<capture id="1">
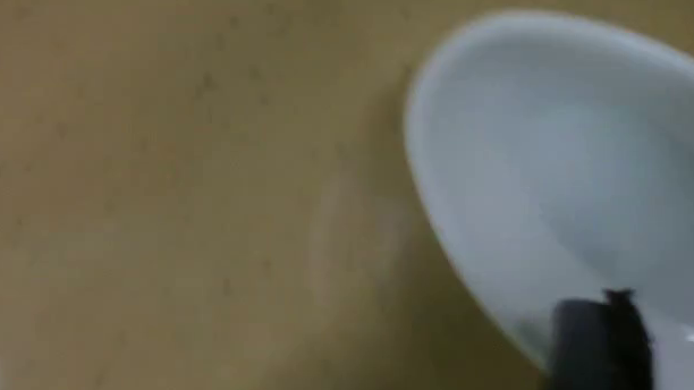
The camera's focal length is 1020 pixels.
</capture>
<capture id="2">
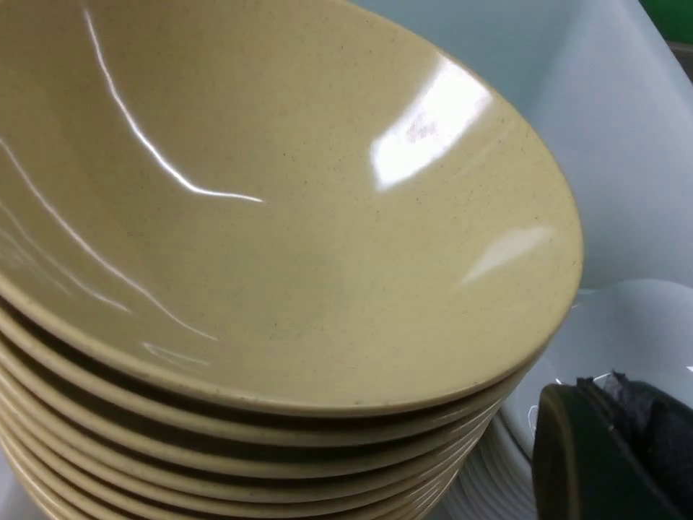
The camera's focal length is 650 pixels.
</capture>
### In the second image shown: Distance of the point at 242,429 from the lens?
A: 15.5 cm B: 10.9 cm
A

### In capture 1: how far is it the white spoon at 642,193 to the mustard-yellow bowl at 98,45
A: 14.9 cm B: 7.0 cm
B

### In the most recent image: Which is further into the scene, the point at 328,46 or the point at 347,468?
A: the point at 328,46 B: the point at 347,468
A

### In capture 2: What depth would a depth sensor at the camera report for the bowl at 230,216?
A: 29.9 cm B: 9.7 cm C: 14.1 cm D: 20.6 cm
A

